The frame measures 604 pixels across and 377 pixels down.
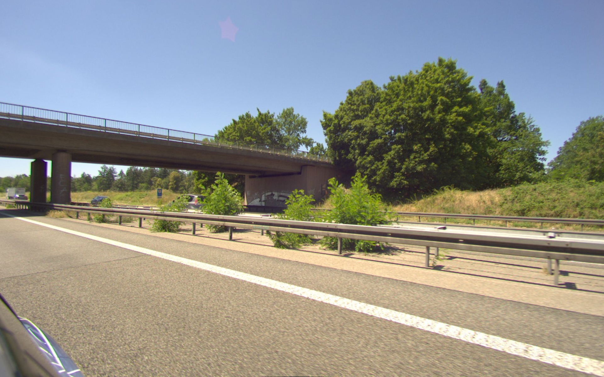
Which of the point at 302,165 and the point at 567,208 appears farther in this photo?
the point at 302,165

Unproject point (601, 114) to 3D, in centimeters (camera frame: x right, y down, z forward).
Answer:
(6666, -1551, 6878)

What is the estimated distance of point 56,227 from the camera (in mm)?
14236

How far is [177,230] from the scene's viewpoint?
1267 centimetres

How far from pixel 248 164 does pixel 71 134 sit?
16.9 meters

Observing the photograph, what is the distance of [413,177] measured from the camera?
31.9 meters

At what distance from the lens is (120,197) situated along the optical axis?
7493 cm

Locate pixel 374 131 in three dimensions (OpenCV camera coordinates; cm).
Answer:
(836, -590, 3405)

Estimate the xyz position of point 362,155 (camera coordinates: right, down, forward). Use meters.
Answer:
(7.48, -3.59, 36.17)

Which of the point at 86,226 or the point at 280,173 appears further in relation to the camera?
the point at 280,173

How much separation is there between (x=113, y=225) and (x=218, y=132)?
172 feet

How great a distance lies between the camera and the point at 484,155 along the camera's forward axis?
1394 inches

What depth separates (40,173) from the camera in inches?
1138

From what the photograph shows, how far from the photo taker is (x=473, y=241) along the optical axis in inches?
213

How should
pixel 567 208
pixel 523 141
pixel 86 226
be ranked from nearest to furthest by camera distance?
pixel 86 226
pixel 567 208
pixel 523 141

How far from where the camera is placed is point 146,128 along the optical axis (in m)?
26.5

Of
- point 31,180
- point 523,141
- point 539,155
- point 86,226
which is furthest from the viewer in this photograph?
point 539,155

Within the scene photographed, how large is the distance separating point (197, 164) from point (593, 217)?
36.4 m

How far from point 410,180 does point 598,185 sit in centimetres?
1348

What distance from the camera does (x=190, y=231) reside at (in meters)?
12.3

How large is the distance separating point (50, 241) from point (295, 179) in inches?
1296

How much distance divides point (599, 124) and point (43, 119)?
84.5m

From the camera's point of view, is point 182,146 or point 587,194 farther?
point 182,146
